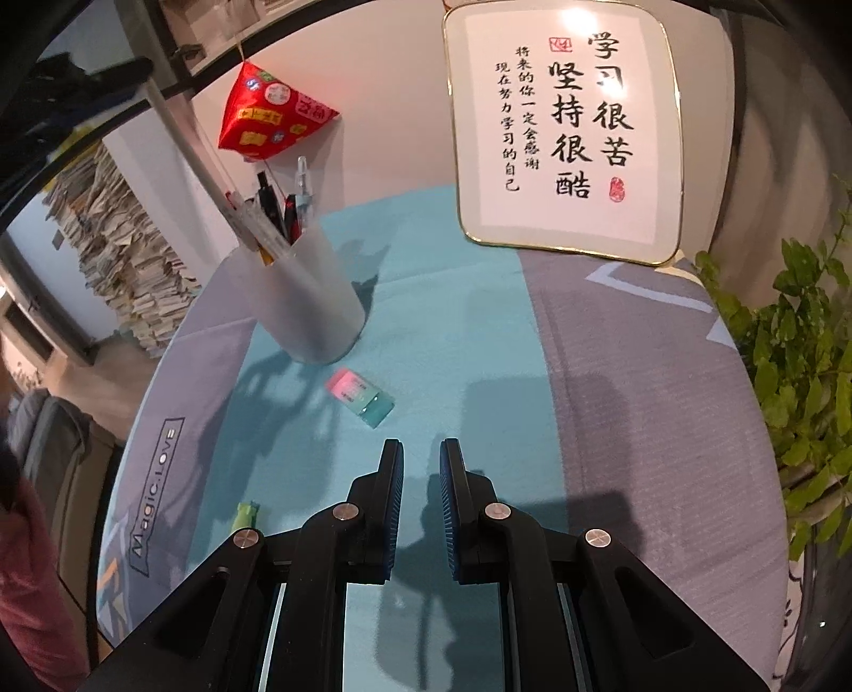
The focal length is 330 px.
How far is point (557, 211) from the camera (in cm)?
22.7
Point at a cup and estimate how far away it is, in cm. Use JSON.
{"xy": [309, 304], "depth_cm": 19.8}
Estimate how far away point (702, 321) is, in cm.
17.2
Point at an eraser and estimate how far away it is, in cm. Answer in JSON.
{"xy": [361, 397], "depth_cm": 20.1}
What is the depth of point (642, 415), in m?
0.155
